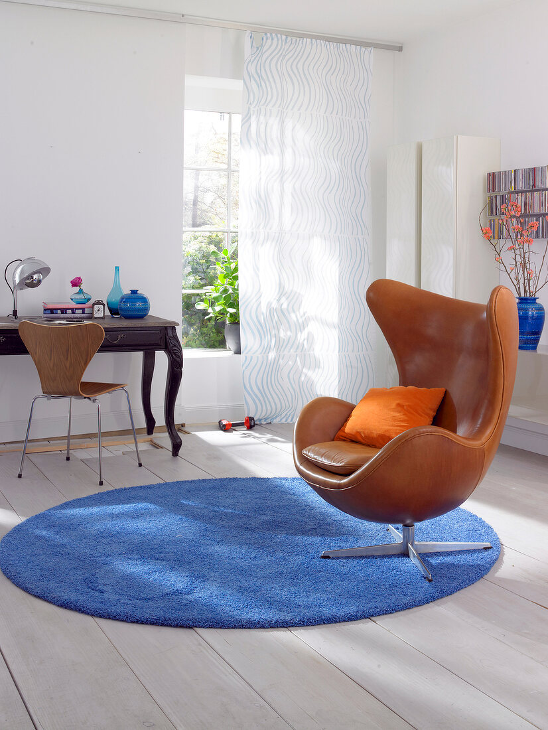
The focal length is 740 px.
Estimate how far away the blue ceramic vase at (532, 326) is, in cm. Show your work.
Endpoints: (531, 296), (531, 350)
True size ≈ 31.1 cm
Apparent size = 350 − 296 = 54 px
Depth = focal length × true size / apparent size = 740 × 31.1 / 54 = 426.2 cm
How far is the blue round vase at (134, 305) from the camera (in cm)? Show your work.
Endpoints: (118, 304), (150, 304)
True size ≈ 19.3 cm
Apparent size = 150 − 118 = 32 px
Depth = focal length × true size / apparent size = 740 × 19.3 / 32 = 446.3 cm
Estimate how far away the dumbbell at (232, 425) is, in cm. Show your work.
Endpoints: (218, 424), (255, 422)
True size ≈ 25.7 cm
Apparent size = √((255 − 218)² + (424 − 422)²) = 37 px
Depth = focal length × true size / apparent size = 740 × 25.7 / 37 = 514.0 cm
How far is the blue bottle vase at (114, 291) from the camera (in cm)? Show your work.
Endpoints: (118, 266), (111, 315)
True size ≈ 31.0 cm
Apparent size = √((118 − 111)² + (315 − 266)²) = 49 px
Depth = focal length × true size / apparent size = 740 × 31.0 / 49 = 468.2 cm
